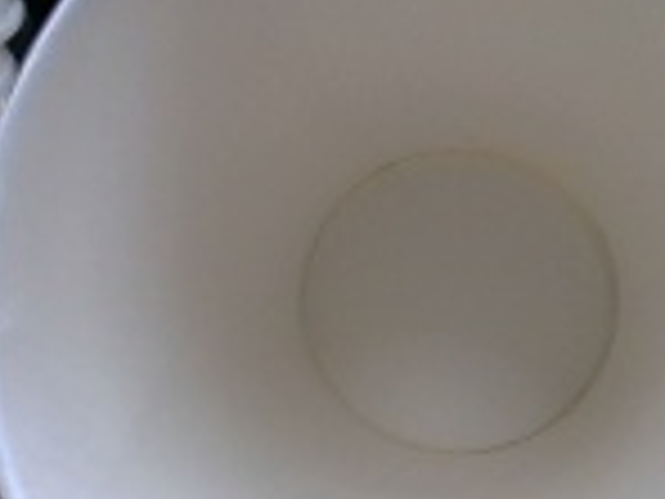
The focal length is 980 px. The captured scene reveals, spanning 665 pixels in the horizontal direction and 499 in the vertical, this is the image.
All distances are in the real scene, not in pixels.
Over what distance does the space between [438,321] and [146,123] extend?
6.8 cm

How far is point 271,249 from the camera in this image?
0.508 ft

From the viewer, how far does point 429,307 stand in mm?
167

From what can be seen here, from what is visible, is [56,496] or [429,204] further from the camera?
[429,204]

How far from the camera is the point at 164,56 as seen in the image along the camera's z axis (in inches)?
4.58

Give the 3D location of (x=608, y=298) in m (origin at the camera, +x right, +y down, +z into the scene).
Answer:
(0.042, 0.008, 0.159)

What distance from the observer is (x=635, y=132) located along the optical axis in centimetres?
12.6

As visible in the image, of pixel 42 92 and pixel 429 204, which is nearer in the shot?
pixel 42 92

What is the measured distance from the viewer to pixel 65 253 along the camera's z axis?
0.115 m

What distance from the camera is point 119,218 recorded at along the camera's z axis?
0.122 meters

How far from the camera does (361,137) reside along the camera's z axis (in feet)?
0.492

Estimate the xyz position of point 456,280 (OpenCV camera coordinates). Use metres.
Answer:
(0.020, 0.005, 0.165)

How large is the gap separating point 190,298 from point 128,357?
0.016m

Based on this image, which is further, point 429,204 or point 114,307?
point 429,204

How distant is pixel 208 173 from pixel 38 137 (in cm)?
3.0

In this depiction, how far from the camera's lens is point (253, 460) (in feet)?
0.456

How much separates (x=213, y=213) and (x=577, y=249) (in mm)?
59

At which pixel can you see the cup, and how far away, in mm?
(456, 298), 166 mm
